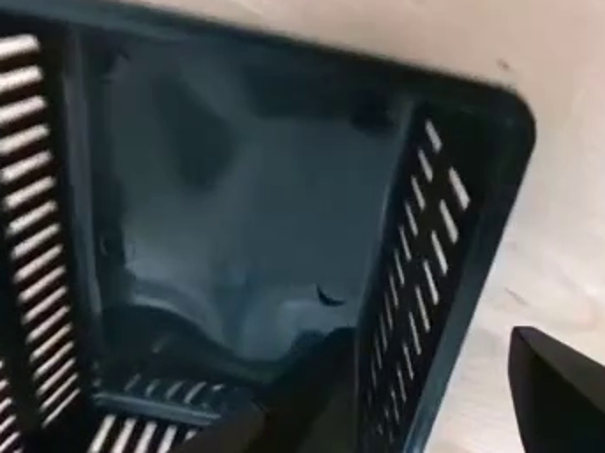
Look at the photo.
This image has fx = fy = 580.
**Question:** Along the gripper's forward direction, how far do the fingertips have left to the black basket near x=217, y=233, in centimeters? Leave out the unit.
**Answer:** 5.4

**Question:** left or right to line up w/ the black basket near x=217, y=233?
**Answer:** left

